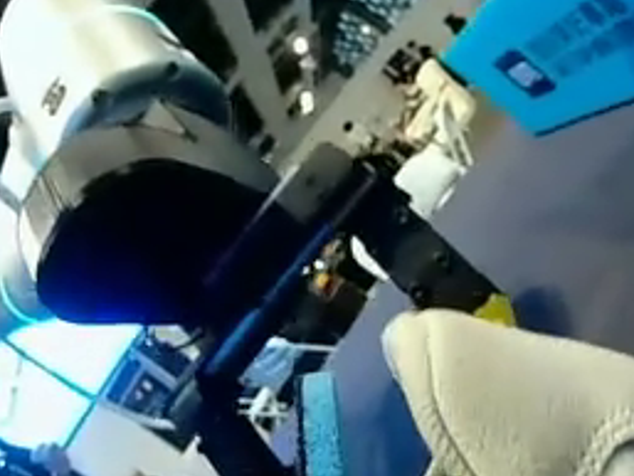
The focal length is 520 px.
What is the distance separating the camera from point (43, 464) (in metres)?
1.335

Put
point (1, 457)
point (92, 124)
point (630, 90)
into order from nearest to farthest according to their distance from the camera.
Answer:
point (92, 124), point (630, 90), point (1, 457)

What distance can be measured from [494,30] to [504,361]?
0.425 meters

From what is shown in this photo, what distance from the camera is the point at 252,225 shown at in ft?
0.585

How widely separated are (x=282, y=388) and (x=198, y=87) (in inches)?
122.01

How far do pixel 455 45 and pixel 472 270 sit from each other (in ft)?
1.391

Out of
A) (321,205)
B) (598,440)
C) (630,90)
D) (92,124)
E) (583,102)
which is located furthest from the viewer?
(583,102)

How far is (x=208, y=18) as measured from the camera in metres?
6.812

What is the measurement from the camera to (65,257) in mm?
145

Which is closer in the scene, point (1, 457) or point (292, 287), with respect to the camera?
point (292, 287)

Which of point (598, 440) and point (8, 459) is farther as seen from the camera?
point (8, 459)

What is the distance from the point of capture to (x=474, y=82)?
21.46 inches

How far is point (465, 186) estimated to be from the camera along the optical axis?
2.382 ft

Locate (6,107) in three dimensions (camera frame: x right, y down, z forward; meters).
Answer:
(-0.202, -0.092, 0.289)

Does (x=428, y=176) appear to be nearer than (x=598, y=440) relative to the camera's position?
No

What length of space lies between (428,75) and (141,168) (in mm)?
2861

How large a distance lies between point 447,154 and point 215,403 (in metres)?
2.564

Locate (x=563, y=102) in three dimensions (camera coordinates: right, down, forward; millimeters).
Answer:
(230, -136, 444)

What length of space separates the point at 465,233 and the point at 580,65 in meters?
0.248

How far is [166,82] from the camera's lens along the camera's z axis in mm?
225

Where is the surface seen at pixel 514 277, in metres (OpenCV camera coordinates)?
(0.149, 0.027, 0.373)

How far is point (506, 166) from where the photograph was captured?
587mm

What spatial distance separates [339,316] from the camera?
8.926ft
